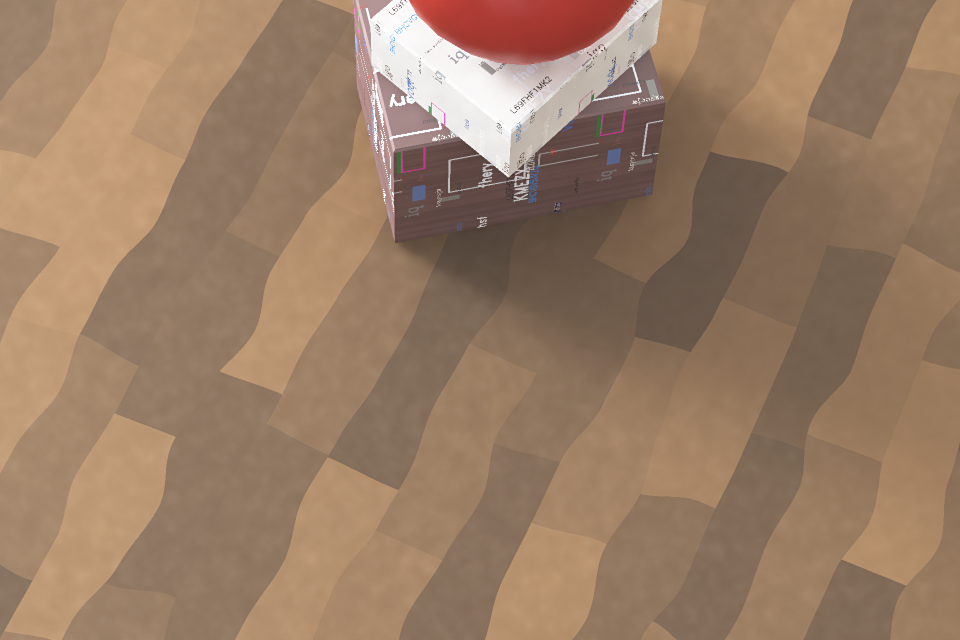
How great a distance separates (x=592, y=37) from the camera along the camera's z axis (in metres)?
0.78

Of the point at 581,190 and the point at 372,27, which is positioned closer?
the point at 372,27

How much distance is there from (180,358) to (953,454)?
0.25 meters

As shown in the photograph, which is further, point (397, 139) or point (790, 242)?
point (790, 242)

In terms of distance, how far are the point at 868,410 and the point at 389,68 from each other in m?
0.19

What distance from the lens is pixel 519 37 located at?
0.77 m

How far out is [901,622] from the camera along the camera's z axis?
32.35 inches

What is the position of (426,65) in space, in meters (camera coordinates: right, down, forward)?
(-0.016, -0.077, 0.811)

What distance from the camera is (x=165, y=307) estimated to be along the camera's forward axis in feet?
2.84

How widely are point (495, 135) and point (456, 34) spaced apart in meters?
0.04

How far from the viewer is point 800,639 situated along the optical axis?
0.82m

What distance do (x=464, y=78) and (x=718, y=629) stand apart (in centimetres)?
18.4

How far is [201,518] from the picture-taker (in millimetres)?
833

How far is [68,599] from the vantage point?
0.82 meters

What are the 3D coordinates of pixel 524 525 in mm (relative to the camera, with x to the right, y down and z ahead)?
(14, 64, 834)

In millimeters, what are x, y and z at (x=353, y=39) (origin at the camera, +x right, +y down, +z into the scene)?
(-43, -95, 916)

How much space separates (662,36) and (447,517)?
19.3 cm

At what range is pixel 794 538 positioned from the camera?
834 mm

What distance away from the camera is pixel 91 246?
2.876 feet

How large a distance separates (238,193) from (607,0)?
172 millimetres
